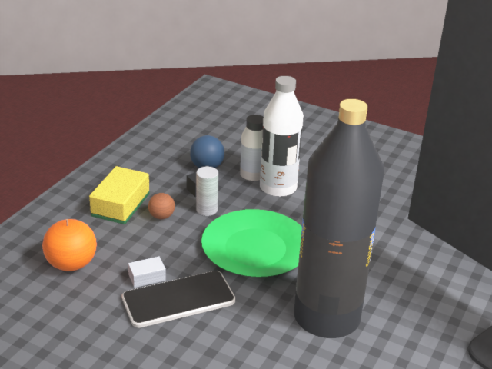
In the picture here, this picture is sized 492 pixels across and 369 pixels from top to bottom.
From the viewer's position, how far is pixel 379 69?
379.6 centimetres

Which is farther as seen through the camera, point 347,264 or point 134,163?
point 134,163

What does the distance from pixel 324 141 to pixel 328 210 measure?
0.259 ft

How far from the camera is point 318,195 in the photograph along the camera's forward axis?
92.6 cm

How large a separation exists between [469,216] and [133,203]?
0.49 meters

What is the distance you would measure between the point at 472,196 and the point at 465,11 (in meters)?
0.23

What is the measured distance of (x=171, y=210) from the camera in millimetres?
1212

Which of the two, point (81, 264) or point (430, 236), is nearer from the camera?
point (81, 264)

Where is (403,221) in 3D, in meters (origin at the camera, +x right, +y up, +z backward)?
(0.241, -0.057, -1.246)

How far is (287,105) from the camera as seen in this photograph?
121.2 cm

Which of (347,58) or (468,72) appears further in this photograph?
(347,58)

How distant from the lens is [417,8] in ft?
12.38

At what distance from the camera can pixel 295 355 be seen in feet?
3.30

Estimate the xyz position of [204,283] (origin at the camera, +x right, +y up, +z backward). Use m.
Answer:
(-0.057, -0.133, -1.098)

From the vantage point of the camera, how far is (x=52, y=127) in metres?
3.25

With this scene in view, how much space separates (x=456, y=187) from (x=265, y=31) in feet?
9.06

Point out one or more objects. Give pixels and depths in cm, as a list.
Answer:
- ball (207, 151): 130.8 cm
- bottle (338, 226): 93.4 cm

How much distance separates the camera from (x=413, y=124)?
337.2 centimetres
